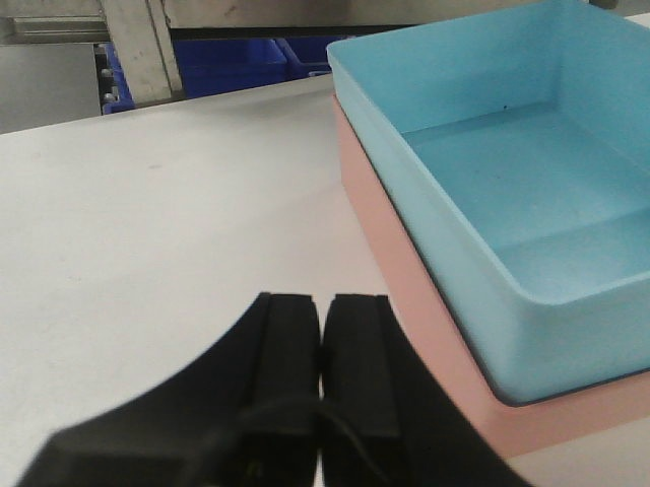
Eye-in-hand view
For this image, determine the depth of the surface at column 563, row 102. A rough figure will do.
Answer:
51 cm
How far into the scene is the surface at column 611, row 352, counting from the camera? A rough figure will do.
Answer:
22 cm
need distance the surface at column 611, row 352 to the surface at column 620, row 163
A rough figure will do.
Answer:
29 cm
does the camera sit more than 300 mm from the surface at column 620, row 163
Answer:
yes
